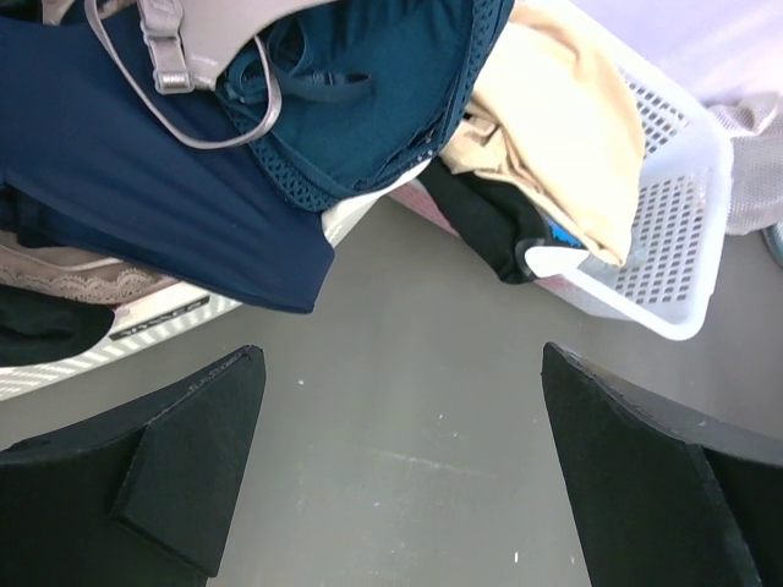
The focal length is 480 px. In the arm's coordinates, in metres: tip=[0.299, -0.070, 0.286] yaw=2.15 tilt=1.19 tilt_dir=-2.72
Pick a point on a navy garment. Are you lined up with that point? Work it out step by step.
Navy garment: pixel (102, 180)
Where the gripper would land if it went straight down: (284, 405)
Offset right in the image ≈ -0.099 m
Offset up in the image ≈ 0.062 m
Image right, in the arm's axes = (cos(yaw), sin(yaw)) = (cos(2.15), sin(2.15)) = (-0.547, 0.837)
Image up, in the arm's axes = (-sin(yaw), cos(yaw)) = (-0.837, -0.547)
Move = offset right × image right + offset up × image up = -0.099 × (-0.547, 0.837) + 0.062 × (-0.837, -0.547) = (0.002, -0.117) m
New position = tip + move = (0.299, -0.070) + (0.002, -0.117) = (0.301, -0.187) m
Distance to move = √(0.002² + (-0.117)²) = 0.117 m
Lined up (within 0.02 m)? 0.117 ≥ 0.02, so no
